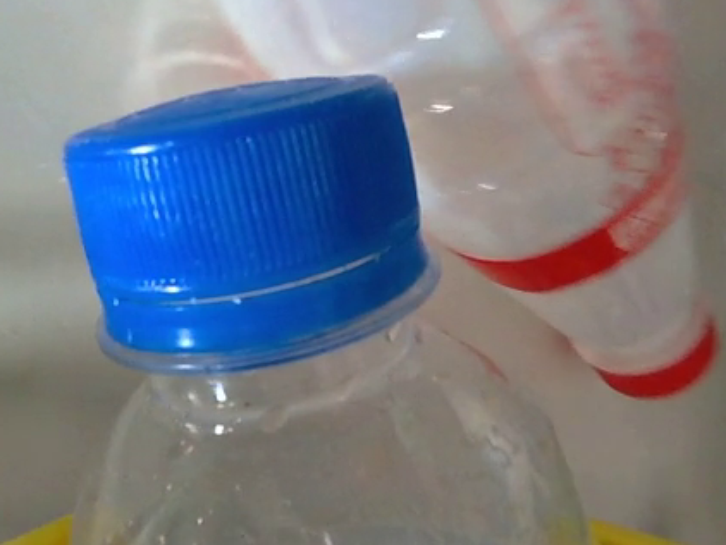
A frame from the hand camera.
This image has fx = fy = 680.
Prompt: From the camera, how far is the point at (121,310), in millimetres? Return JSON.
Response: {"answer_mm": 70}

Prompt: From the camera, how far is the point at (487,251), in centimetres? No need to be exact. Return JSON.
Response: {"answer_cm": 11}

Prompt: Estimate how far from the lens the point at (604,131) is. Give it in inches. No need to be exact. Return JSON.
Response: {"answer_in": 4}

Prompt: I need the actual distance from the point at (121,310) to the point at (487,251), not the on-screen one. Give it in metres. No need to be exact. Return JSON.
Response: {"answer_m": 0.06}

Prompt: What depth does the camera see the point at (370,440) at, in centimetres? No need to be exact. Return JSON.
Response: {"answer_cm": 7}

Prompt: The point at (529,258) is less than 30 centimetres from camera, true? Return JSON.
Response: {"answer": true}

